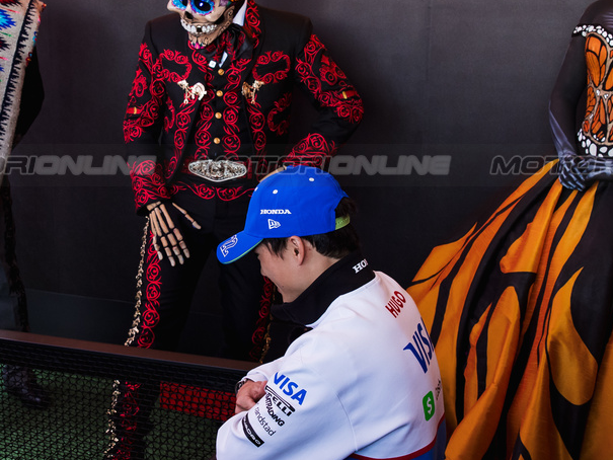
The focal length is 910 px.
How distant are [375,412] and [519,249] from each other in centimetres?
119

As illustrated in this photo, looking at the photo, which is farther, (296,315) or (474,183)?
(474,183)

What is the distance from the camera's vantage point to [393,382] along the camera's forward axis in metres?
1.35

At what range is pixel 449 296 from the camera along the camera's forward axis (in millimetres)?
2492

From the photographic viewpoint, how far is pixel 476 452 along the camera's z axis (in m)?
2.28

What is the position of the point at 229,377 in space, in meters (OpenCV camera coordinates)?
(-0.15, 0.27, 1.72)

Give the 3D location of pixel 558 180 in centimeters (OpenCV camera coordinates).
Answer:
(65, -13, 248)

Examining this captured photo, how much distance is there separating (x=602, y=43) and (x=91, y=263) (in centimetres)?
196

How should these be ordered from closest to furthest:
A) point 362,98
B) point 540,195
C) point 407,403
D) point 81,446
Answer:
point 407,403
point 81,446
point 540,195
point 362,98

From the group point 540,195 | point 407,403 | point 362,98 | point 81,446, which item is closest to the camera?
point 407,403

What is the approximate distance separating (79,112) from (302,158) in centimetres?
112

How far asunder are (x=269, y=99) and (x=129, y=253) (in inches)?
43.9

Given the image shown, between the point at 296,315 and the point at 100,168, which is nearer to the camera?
the point at 296,315

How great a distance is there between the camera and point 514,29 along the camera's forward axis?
2813 mm

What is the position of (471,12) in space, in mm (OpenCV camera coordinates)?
(500, -668, 2838)

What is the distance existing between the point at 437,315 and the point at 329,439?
1201 mm

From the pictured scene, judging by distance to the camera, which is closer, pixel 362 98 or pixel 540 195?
pixel 540 195

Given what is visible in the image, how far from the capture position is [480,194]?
298cm

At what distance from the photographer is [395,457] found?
136 cm

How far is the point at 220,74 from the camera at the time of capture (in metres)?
2.51

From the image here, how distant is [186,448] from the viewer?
2000 mm

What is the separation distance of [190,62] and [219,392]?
1102 millimetres

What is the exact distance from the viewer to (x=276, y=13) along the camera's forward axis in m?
2.57
